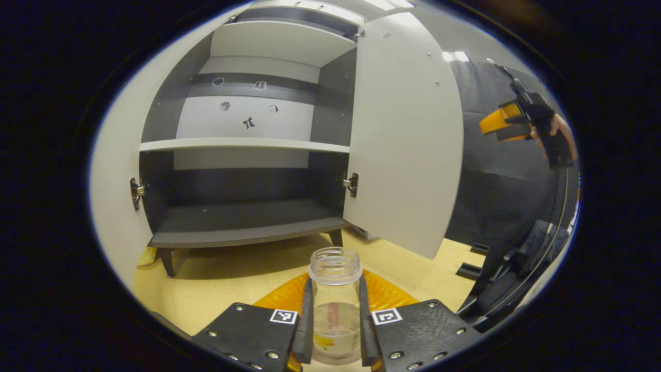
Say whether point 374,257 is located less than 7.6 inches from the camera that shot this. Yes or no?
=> no
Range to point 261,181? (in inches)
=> The camera is 20.9 inches from point 261,181.
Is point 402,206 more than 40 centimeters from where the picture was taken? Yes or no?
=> no
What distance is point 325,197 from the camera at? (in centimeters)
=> I'd estimate 51.0 centimeters.
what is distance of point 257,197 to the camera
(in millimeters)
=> Point 257,197 sits about 532 millimeters away.
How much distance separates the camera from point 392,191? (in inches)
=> 12.2 inches, roughly.
